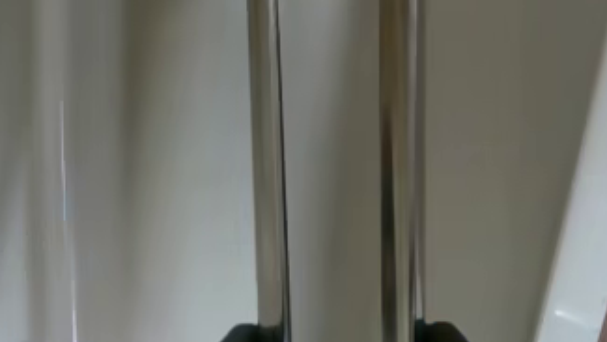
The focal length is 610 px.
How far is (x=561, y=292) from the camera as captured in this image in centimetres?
10.7

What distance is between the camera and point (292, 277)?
0.149 metres

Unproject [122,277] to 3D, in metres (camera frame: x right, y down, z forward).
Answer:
(-0.039, 0.023, 0.136)

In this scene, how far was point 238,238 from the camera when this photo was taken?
0.462ft

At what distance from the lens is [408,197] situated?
149mm

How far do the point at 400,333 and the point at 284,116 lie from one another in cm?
7.0

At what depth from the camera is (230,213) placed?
13.8 centimetres

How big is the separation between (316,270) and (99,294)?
0.162ft

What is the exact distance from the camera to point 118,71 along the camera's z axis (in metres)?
0.120

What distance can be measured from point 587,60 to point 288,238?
7.8 cm

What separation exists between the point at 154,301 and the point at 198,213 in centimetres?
2.3

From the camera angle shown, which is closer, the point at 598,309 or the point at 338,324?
the point at 598,309

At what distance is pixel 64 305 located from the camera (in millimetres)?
134

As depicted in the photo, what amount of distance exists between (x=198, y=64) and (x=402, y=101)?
0.047 metres

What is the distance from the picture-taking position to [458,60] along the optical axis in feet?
0.438

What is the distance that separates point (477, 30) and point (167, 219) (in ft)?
0.258

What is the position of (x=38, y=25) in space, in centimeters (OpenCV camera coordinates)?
(-4.8, -2.7, 11.3)

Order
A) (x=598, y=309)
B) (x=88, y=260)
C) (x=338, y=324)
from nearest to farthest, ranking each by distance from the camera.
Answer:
1. (x=598, y=309)
2. (x=88, y=260)
3. (x=338, y=324)

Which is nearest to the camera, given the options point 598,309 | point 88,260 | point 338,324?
point 598,309

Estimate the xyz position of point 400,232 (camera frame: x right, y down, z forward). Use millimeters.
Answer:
(25, 15, 152)

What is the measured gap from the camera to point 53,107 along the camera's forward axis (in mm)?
119

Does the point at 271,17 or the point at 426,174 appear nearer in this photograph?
the point at 271,17
